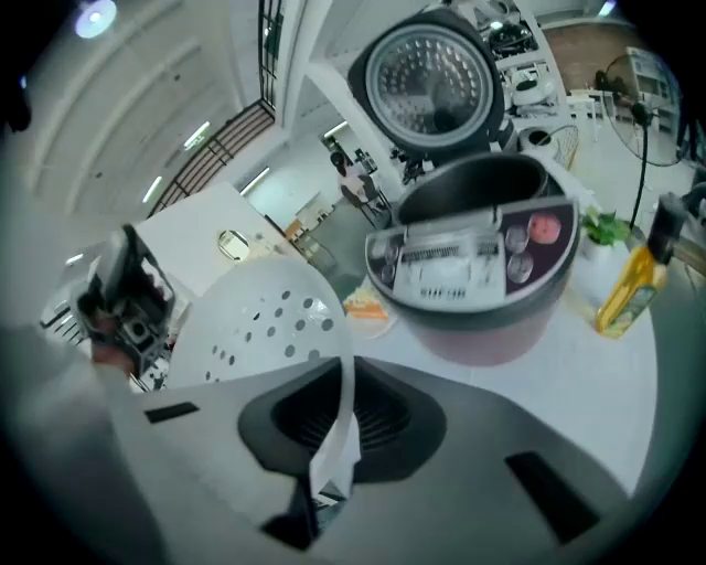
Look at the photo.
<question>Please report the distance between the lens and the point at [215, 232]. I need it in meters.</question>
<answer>Looks like 2.23 m.</answer>
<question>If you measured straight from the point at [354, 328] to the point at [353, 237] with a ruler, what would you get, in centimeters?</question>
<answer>It comes to 249 cm.</answer>
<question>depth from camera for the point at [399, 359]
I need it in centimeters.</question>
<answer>The depth is 29 cm.</answer>
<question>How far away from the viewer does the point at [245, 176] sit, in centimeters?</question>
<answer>Somewhere near 319 cm.</answer>
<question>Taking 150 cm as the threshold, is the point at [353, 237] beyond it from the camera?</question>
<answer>Yes.</answer>
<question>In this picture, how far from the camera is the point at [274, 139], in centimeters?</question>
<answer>About 312 cm.</answer>
